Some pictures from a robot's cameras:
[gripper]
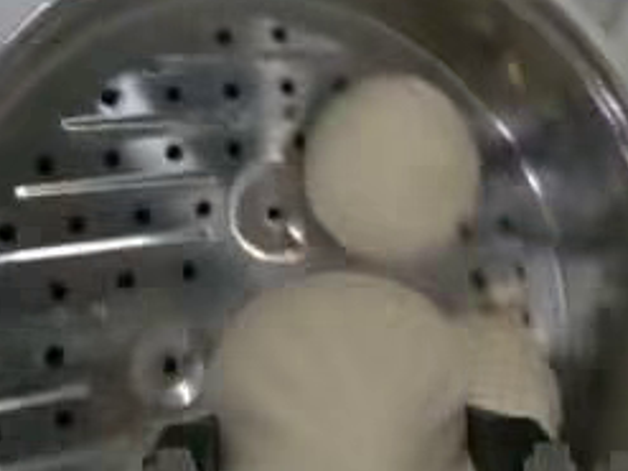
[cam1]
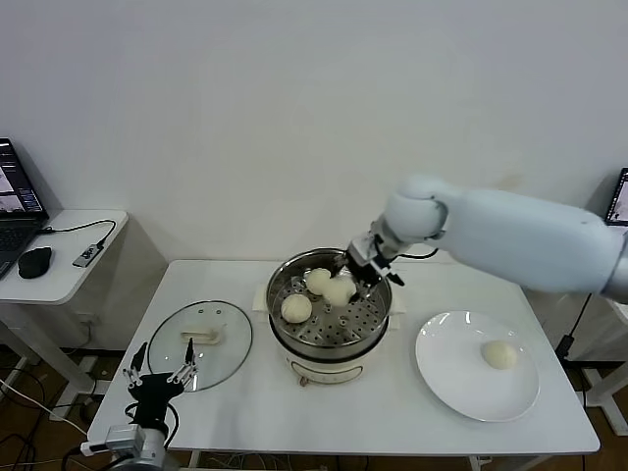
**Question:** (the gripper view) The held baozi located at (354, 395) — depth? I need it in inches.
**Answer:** 9.1 inches.

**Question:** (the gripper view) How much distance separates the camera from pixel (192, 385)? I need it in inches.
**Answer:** 12.7 inches.

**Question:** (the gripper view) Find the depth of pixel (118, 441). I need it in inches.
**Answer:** 12.2 inches.

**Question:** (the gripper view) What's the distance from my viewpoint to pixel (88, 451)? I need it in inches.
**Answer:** 12.0 inches.

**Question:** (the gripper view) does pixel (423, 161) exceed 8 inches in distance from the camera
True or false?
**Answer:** True.

